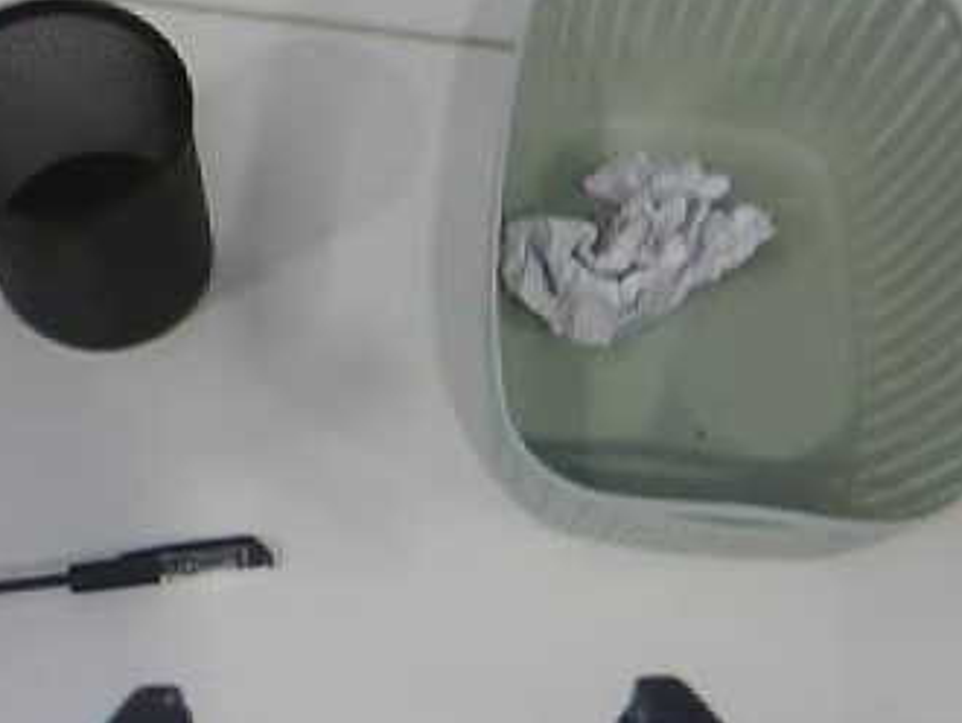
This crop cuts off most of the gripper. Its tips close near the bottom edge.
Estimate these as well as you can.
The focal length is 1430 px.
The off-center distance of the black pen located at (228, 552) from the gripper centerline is 53 mm to the left.
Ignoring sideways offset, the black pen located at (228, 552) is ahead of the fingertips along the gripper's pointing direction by 330 mm.
